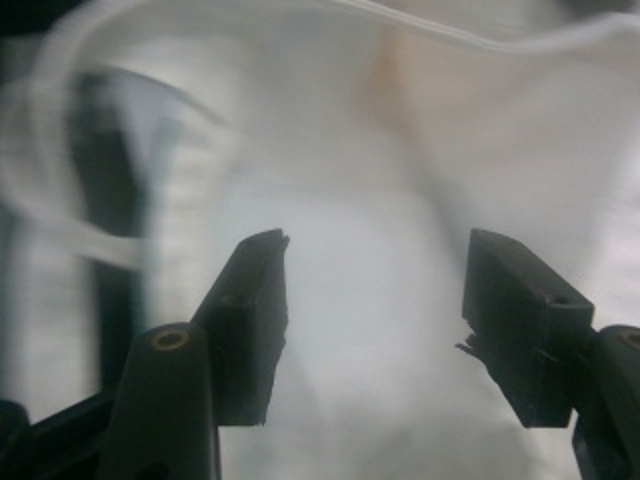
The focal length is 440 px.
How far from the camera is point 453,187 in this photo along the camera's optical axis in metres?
0.281

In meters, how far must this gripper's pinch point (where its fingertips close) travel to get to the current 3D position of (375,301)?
0.122

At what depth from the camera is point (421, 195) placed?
10.91 inches

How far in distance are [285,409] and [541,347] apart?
14.6 centimetres

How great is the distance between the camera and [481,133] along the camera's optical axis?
0.966 ft

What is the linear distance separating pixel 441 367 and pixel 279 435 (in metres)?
0.084

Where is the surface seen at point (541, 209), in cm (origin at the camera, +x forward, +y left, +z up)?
(27.6, -14.4, 2.0)

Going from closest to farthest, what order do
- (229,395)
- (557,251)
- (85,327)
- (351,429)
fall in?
(229,395)
(351,429)
(85,327)
(557,251)

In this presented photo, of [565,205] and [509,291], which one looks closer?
[509,291]

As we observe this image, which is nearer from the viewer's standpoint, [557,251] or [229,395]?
[229,395]

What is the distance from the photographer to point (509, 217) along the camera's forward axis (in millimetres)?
272

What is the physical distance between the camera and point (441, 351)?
0.714 feet

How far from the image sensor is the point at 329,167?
0.923 ft

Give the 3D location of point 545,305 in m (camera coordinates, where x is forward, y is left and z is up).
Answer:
(0.070, -0.037, -0.011)

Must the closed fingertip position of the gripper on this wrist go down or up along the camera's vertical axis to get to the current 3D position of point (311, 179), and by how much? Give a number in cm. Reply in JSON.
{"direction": "up", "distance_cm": 4.5}

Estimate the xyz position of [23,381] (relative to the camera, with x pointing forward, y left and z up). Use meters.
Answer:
(0.208, 0.139, -0.066)

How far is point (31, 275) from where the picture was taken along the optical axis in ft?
0.764

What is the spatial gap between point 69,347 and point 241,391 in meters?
0.181

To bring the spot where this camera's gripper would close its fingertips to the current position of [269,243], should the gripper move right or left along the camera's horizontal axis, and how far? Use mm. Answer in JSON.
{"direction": "left", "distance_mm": 24}

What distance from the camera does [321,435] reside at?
0.189 metres

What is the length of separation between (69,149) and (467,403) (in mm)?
272

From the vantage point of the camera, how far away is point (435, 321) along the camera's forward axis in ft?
0.746

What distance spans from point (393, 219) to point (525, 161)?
10.7 cm

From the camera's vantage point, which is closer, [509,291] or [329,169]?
[509,291]

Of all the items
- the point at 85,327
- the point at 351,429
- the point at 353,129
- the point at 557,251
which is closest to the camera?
the point at 351,429

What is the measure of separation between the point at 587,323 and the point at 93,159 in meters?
0.282

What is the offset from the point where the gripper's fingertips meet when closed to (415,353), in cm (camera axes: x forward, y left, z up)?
(10.4, -3.4, -5.0)
